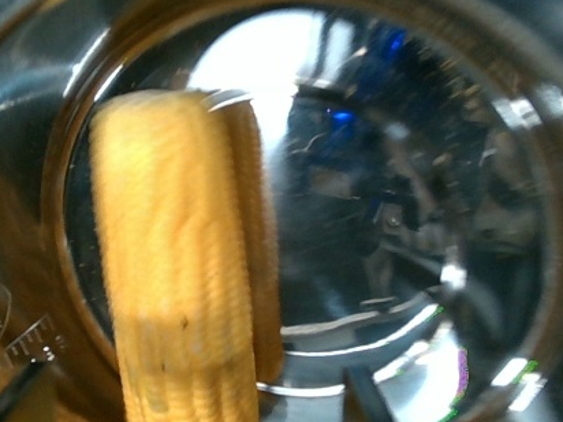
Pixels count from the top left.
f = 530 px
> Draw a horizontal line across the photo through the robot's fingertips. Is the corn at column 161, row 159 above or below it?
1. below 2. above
2
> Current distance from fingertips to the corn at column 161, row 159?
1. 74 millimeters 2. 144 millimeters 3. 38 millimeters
1
